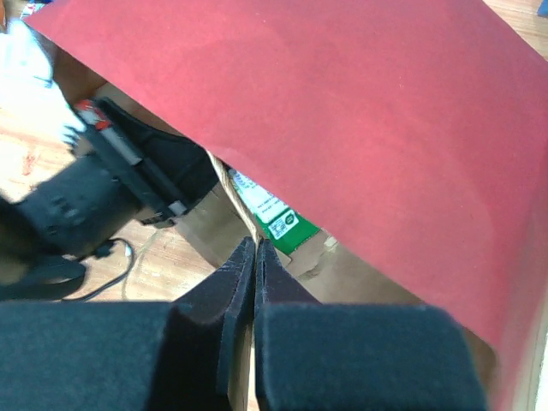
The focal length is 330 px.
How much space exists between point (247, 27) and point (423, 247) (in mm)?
155

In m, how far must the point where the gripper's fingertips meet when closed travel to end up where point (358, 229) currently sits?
0.052

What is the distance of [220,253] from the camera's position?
339mm

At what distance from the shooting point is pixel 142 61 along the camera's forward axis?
0.577ft

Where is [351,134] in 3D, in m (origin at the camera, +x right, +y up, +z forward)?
(0.043, 0.037, 0.179)

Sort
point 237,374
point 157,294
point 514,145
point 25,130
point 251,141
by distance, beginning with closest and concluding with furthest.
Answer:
point 237,374
point 251,141
point 514,145
point 157,294
point 25,130

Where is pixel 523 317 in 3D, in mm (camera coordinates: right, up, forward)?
(134, -61, 175)

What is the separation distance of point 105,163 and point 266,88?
0.115m

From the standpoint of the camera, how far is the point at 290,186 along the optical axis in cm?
16.4

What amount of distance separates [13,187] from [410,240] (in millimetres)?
438

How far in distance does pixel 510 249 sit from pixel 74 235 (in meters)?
0.257

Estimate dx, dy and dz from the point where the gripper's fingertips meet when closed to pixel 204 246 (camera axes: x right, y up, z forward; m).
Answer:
(-0.063, -0.024, 0.193)

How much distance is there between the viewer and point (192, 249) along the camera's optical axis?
1.185 ft

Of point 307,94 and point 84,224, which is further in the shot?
point 84,224

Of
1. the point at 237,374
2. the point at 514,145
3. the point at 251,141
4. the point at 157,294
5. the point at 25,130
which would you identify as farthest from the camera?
the point at 25,130

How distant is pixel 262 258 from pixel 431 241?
0.339 ft

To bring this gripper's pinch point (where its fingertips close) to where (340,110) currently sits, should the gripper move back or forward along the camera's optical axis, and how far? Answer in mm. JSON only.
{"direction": "forward", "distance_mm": 34}

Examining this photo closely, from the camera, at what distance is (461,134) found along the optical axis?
196 millimetres

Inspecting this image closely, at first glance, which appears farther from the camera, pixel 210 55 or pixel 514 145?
pixel 514 145

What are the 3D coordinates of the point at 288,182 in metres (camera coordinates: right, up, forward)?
(0.009, 0.010, 0.164)

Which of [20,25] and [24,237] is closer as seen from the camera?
[24,237]

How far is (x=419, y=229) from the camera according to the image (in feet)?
0.567

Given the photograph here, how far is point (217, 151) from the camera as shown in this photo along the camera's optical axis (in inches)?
6.43

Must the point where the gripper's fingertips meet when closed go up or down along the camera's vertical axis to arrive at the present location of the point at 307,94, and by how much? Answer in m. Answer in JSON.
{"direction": "up", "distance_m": 0.079}

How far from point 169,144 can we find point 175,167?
1.8 cm

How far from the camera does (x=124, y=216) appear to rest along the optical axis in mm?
227

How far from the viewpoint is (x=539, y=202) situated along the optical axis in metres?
0.202
